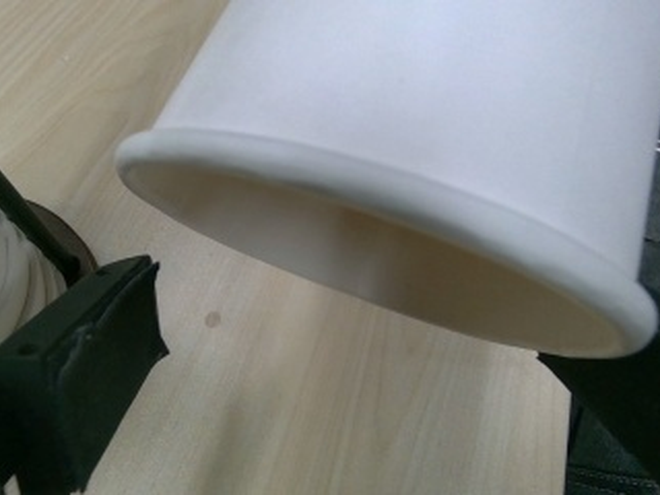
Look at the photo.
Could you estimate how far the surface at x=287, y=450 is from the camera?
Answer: ~16.1 cm.
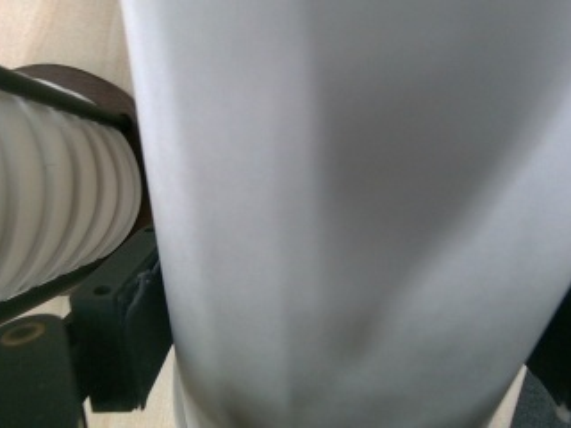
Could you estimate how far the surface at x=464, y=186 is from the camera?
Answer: ~4.4 cm.
